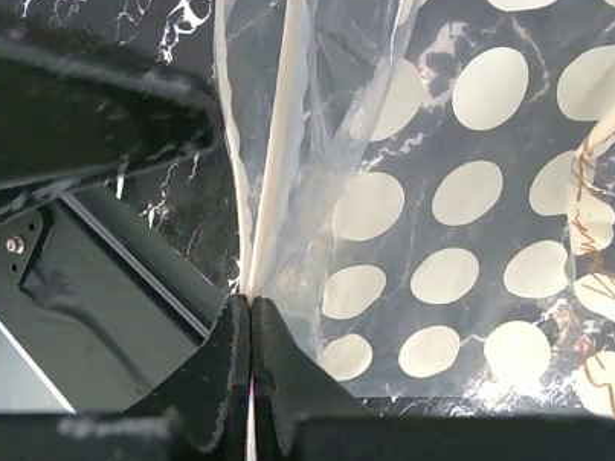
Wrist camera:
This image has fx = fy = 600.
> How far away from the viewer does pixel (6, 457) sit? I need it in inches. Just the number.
1.2
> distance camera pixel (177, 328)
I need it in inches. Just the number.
15.3
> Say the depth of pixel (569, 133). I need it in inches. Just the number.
10.7
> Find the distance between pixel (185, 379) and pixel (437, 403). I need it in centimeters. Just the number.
23.9
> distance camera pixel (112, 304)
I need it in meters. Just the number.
0.412
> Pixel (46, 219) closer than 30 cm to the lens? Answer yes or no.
no
